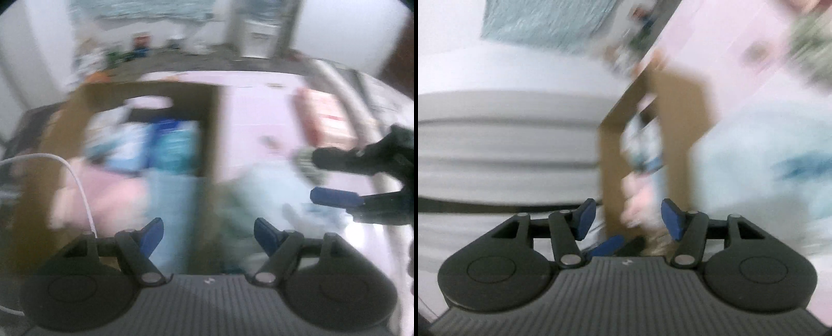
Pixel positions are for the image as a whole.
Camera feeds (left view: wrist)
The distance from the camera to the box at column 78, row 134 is 31.3 cm.
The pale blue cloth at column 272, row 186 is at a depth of 22.9 cm.
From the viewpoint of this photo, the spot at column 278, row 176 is 24.5 cm away.
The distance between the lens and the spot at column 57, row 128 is 25.0 cm.
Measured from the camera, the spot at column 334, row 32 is 123.9 cm away.
